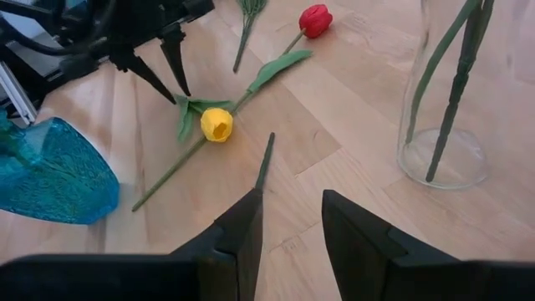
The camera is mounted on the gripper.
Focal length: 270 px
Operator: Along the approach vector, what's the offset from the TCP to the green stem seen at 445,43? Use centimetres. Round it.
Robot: 4
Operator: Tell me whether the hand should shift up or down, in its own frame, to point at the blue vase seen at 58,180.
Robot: down
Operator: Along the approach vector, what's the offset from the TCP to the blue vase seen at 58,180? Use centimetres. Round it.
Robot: 11
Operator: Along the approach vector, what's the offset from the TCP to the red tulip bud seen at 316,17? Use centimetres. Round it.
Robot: 27
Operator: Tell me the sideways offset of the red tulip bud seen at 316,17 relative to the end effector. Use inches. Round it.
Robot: right 2
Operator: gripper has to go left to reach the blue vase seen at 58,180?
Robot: yes
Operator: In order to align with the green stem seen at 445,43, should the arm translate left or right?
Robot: right
